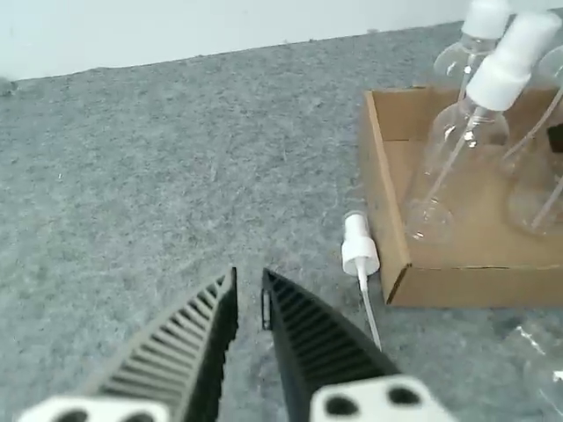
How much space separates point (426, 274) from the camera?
0.213 meters

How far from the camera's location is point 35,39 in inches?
15.77

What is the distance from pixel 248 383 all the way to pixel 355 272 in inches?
3.73

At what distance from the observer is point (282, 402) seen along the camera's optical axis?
8.58 inches

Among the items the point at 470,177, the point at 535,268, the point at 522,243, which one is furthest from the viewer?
the point at 522,243

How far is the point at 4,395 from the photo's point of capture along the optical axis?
0.227 meters

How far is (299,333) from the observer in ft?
0.330

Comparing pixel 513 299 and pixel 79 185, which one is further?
pixel 79 185

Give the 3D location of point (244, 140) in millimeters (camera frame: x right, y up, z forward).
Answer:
(-33, 67, 355)

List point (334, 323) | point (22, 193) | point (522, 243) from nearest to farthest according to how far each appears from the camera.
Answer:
point (334, 323), point (522, 243), point (22, 193)

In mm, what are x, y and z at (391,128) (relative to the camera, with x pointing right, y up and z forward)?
(93, 71, 331)

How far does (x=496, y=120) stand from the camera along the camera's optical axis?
7.87 inches

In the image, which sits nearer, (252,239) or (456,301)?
(456,301)

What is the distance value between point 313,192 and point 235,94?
0.152 metres

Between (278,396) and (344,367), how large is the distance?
0.149 metres

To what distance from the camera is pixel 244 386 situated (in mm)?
224

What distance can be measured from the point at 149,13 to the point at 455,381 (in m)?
0.418

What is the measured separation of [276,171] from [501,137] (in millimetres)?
169

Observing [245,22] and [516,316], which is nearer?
[516,316]

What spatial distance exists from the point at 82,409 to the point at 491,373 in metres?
0.224

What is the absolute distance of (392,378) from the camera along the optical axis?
0.080 m

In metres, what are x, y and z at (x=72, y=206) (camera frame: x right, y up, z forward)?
(-0.164, 0.006, 0.314)

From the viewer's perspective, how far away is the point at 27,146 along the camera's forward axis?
1.183 feet
